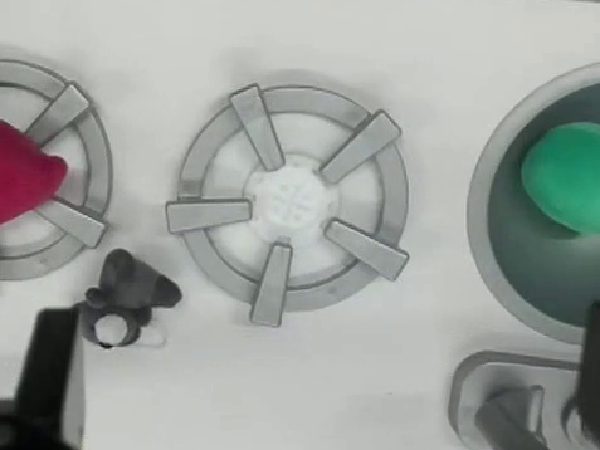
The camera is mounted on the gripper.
1. Is point (x=203, y=336) less than 700 millimeters from the camera?
yes
2. What's the distance to point (x=268, y=208) from the camera position? Reply in plain English.
Around 567 millimeters.
3. Camera distance of point (x=92, y=389)? Reply in plain English.
582 millimeters from the camera.
4. Along the viewing direction, how far away is point (x=500, y=213)? Reply in plain English.
Estimated at 577 millimeters.
5. In this picture, how far from the camera is point (x=135, y=65)? Reply in plain English.
It's roughly 556 millimeters from the lens.
6. I want to know how far point (x=58, y=63) is from the camera. Reply in plain English.
555 millimeters from the camera.
7. From where this photo was taken, how far away is point (x=142, y=211)? Reply in plain English.
Depth: 569 millimeters.
